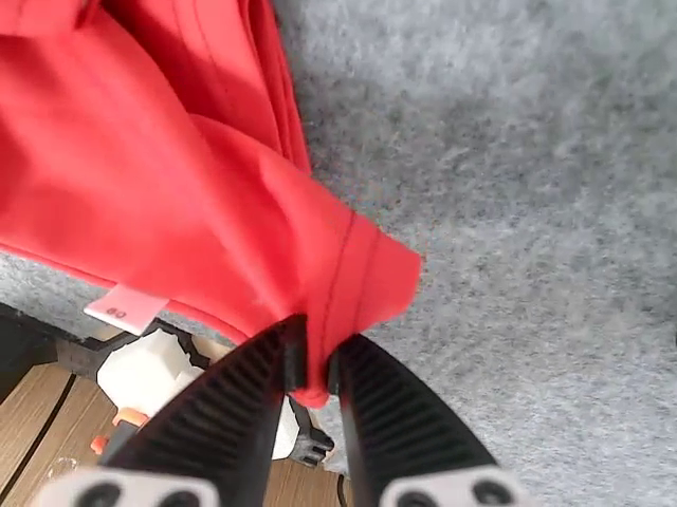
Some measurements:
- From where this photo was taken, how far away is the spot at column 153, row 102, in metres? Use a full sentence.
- Relative to the camera, the spot at column 153, row 102 sits at a depth of 0.126 metres.
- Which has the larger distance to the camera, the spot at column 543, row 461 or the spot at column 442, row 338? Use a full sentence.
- Between the spot at column 543, row 461 and the spot at column 442, row 338, the more distant from the lens is the spot at column 543, row 461.
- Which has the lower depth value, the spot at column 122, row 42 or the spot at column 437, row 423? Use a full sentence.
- Between the spot at column 122, row 42 and the spot at column 437, row 423, the lens is nearest to the spot at column 437, row 423.
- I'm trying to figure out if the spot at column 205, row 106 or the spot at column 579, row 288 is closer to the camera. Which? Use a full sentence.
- Depth-wise, of the spot at column 205, row 106 and the spot at column 579, row 288, the nearer is the spot at column 205, row 106.
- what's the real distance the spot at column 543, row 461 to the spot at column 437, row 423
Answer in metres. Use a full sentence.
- As the crow flies, the spot at column 543, row 461 to the spot at column 437, row 423 is 0.181 metres.
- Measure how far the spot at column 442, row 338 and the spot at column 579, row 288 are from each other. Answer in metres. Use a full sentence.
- distance from the spot at column 442, row 338 to the spot at column 579, row 288 is roughly 0.056 metres
